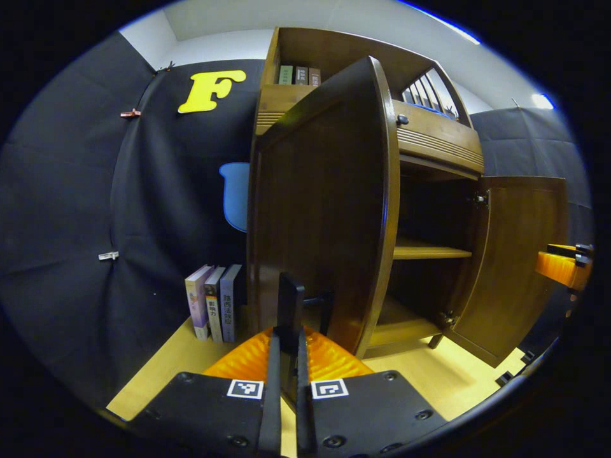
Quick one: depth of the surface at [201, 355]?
424 millimeters

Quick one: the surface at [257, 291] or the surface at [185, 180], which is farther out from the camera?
The surface at [185, 180]

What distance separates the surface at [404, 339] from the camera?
449 millimeters

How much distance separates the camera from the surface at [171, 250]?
738 millimeters

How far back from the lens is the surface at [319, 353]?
90 millimeters

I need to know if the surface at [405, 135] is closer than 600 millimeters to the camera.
Yes

